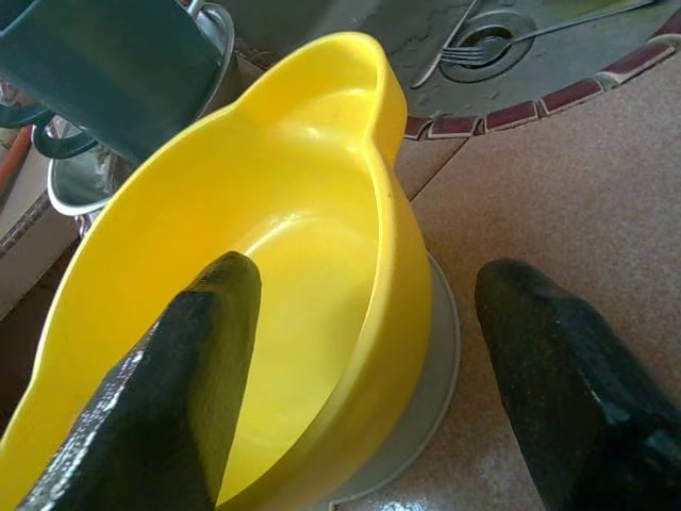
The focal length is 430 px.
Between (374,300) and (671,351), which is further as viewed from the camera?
(671,351)

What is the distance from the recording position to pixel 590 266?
0.394 feet

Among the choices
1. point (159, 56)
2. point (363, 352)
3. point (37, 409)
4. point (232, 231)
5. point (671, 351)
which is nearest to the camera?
point (363, 352)

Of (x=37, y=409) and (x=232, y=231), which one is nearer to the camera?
(x=37, y=409)

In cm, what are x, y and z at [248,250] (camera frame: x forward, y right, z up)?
(16.8, -3.5, 0.0)

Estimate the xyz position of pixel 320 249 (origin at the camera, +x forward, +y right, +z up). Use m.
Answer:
(0.152, -0.006, 0.000)

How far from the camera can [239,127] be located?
0.469 ft

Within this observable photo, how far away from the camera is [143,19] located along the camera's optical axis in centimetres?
20.1

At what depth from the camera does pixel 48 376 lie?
0.426 feet

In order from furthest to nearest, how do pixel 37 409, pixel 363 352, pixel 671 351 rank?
pixel 37 409 → pixel 671 351 → pixel 363 352

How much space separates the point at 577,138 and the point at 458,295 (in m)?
0.07

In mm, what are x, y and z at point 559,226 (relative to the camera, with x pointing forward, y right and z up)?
(132, 68, 7)

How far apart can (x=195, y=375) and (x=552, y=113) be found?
0.15 m

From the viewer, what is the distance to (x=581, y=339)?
0.208 feet

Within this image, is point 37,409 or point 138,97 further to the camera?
point 138,97

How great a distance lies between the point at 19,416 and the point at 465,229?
14.9 centimetres

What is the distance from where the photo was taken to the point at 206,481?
67 millimetres

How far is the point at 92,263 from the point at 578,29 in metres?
0.39

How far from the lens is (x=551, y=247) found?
0.13 metres

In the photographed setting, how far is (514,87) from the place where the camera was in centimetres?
35.4

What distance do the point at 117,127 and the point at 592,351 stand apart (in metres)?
0.23

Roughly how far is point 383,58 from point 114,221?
102 mm

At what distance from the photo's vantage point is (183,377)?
0.197 feet
